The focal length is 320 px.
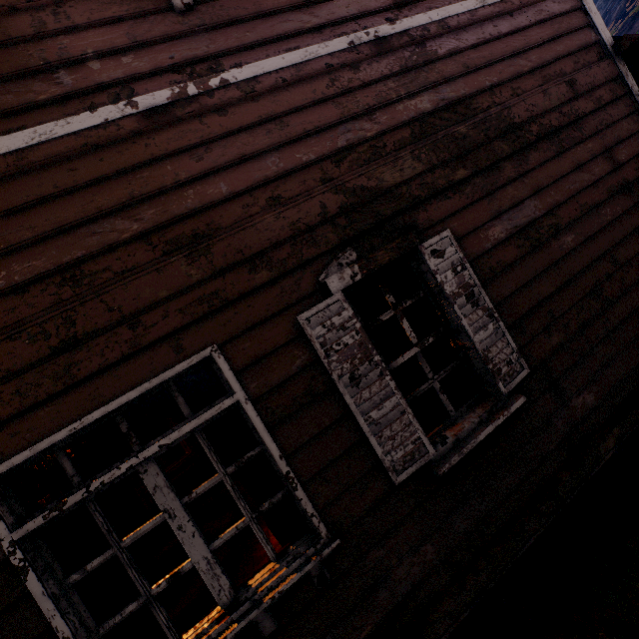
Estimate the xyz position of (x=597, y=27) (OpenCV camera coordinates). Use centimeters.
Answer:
(309, -325, 355)

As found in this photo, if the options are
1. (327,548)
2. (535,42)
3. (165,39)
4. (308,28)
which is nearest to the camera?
(327,548)

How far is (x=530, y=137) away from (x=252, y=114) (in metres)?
2.65

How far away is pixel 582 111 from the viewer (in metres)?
3.33

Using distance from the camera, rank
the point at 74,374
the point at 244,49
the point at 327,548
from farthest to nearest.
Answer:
1. the point at 244,49
2. the point at 327,548
3. the point at 74,374

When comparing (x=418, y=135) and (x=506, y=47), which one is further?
(x=506, y=47)

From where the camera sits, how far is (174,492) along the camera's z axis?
1956 mm

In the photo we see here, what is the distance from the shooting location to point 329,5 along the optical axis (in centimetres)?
268

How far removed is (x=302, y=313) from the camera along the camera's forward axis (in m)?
2.27

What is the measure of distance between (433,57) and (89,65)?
276cm

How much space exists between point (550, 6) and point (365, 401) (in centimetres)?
464

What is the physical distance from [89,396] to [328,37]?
3213 mm

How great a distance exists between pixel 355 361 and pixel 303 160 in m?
1.56

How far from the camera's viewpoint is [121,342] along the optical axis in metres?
1.95

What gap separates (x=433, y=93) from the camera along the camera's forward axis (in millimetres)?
2854

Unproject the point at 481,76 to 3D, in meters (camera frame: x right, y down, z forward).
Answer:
(1.54, -2.31, 3.03)

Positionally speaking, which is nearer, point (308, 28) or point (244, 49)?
point (244, 49)

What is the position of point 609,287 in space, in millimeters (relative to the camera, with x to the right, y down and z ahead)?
(2828, -316, 3115)

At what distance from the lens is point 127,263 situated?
2.02 m

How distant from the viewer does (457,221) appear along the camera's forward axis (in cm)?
274

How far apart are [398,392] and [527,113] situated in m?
3.03

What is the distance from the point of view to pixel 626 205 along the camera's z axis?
3324 mm

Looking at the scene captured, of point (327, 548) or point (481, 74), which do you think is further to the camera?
point (481, 74)
